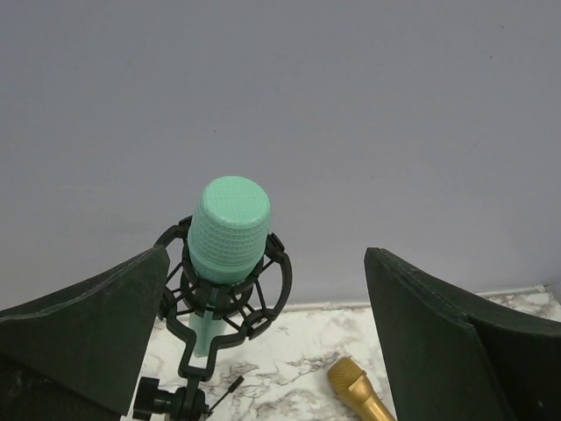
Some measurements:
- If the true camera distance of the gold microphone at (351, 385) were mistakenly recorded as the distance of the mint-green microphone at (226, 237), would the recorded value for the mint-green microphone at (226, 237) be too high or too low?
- Too high.
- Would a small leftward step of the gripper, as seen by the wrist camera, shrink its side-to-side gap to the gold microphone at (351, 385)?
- No.
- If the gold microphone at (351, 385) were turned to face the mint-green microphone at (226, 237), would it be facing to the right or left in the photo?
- Left.
